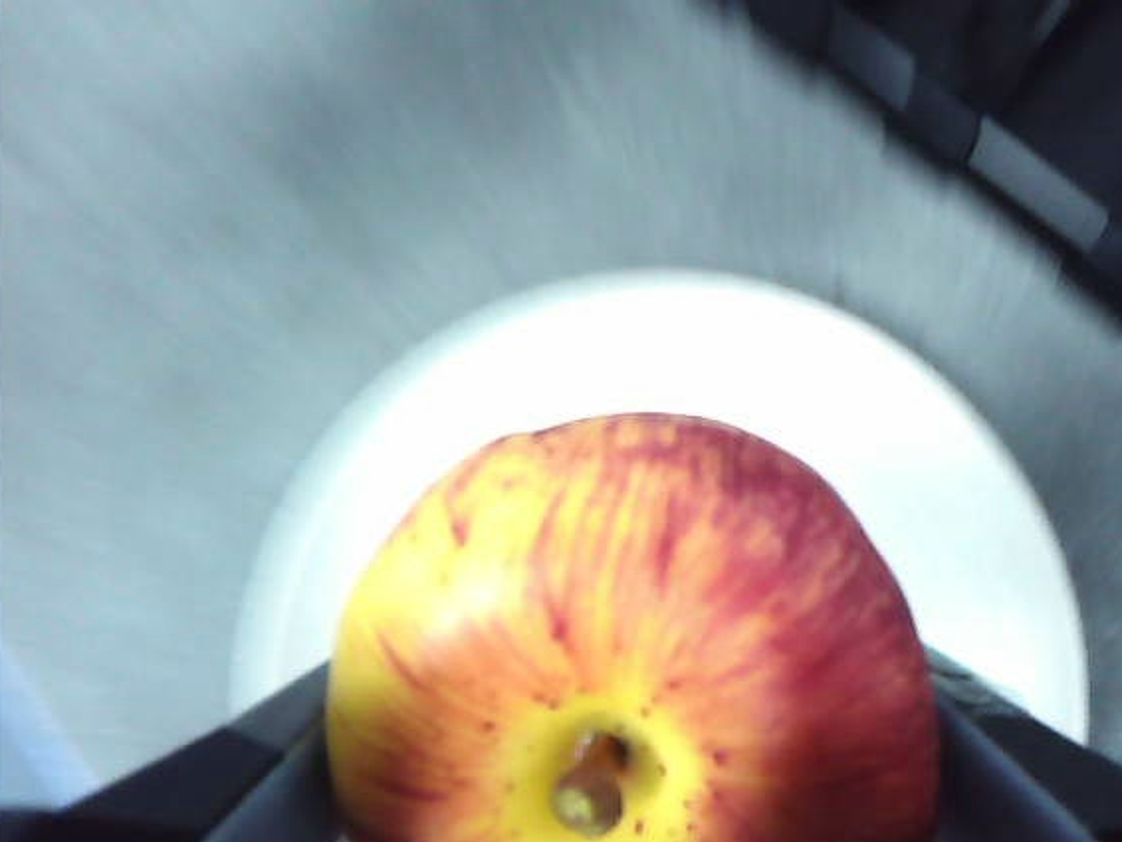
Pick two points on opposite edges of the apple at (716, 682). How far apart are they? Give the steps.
Actual span ~ 6.8 cm
Edge pixels: (330, 682), (928, 682)
Apparent span = 928 - 330 = 598 px
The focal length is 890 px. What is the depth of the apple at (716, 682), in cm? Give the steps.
Depth = focal length * actual span / apparent span = 890 * 6.8 / 598 = 10.1 cm
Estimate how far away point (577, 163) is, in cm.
28.3
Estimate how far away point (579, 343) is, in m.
0.262
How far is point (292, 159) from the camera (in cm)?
29.7
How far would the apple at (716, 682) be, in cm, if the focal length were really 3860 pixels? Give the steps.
Depth = focal length * actual span / apparent span = 3860 * 6.8 / 598 = 43.9 cm
